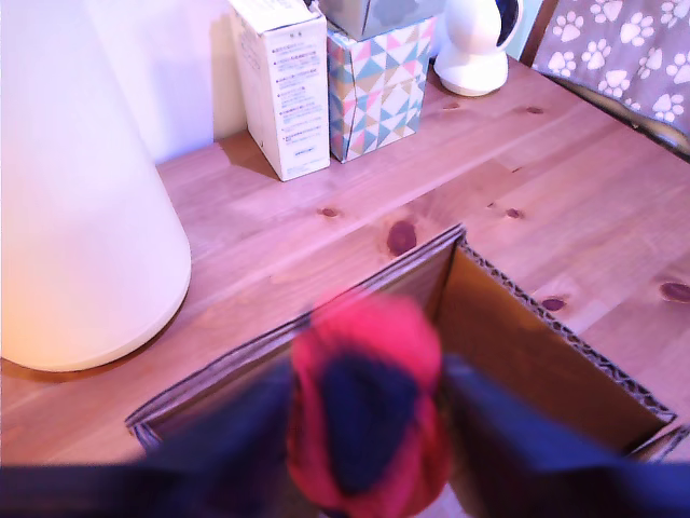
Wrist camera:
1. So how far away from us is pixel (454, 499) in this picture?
From where the picture was taken, pixel (454, 499) is about 11.7 in away.
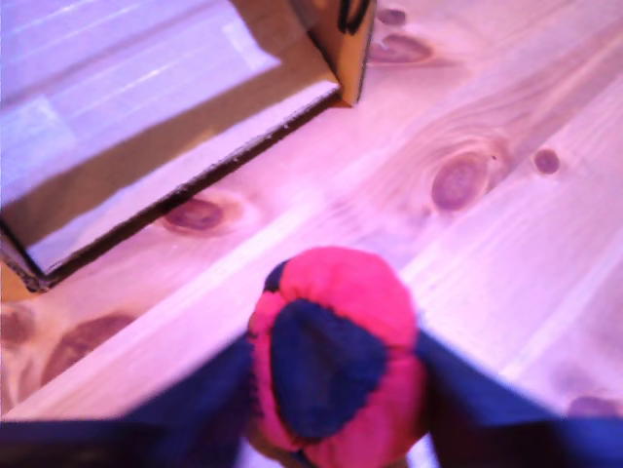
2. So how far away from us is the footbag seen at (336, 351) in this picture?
From where the picture was taken, the footbag seen at (336, 351) is about 3.7 in away.
